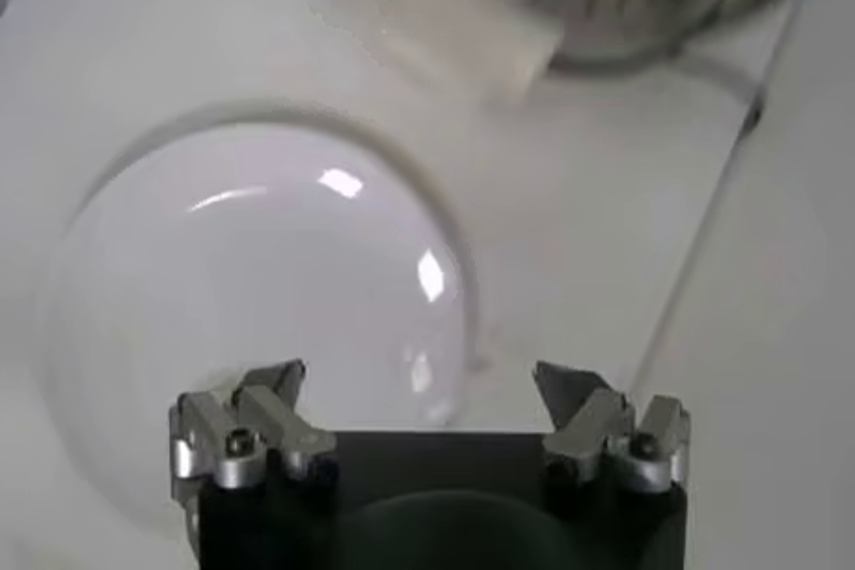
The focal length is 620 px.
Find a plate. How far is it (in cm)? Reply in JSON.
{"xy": [256, 252], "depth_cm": 47.7}
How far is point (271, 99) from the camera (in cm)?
48.2
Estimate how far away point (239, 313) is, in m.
0.477
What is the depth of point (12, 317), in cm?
43.7
